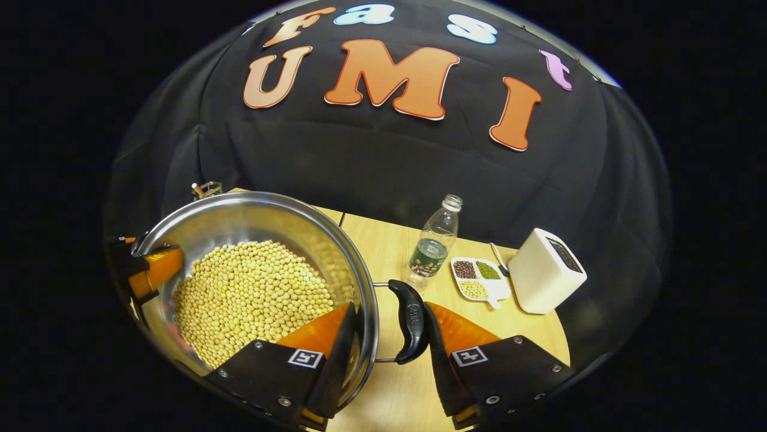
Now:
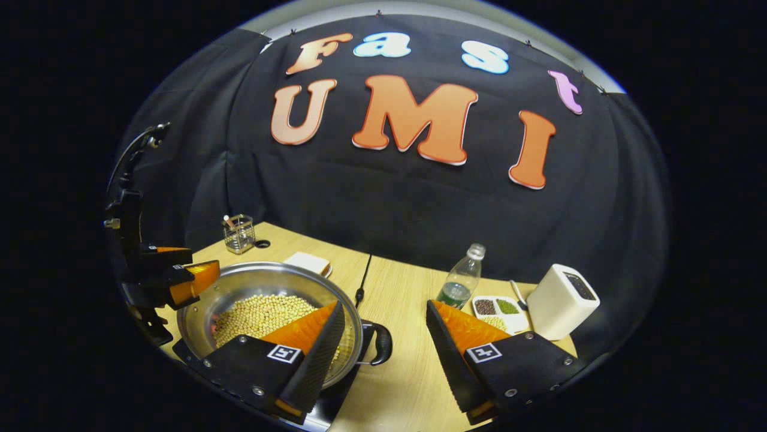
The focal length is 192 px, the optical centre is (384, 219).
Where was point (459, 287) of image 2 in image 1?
[435, 244]
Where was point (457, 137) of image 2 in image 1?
[435, 94]
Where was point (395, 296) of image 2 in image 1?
[369, 253]
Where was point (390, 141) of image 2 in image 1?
[364, 97]
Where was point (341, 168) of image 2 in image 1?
[313, 126]
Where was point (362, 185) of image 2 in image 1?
[334, 142]
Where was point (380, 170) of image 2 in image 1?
[353, 126]
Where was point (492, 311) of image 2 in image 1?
[472, 274]
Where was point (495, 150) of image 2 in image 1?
[476, 109]
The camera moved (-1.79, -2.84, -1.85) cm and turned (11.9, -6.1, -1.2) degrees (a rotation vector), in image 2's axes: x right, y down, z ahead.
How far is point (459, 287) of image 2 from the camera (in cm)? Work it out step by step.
Same point in image 1: (435, 244)
Lens distortion: too large to triangulate
Depth by eye ≈ 30.2 cm
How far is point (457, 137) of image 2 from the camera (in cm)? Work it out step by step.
Same point in image 1: (435, 94)
Lens distortion: too large to triangulate
Depth by eye ≈ 49.1 cm
